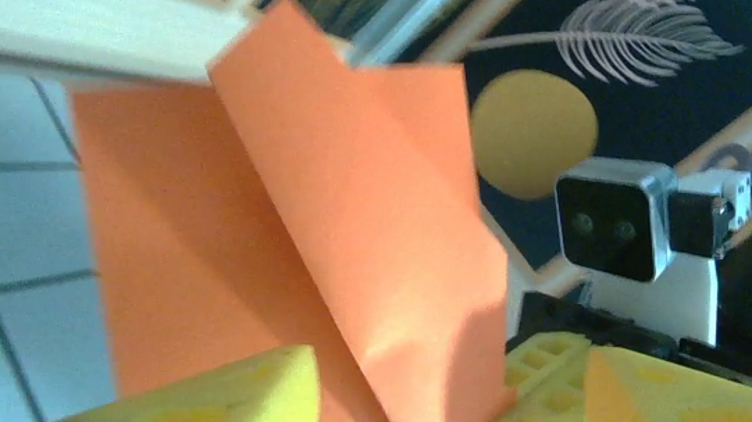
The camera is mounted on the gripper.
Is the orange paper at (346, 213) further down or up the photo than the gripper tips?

up

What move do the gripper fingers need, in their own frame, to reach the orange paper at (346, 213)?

2.3 centimeters left, 0.8 centimeters up, 4.0 centimeters forward

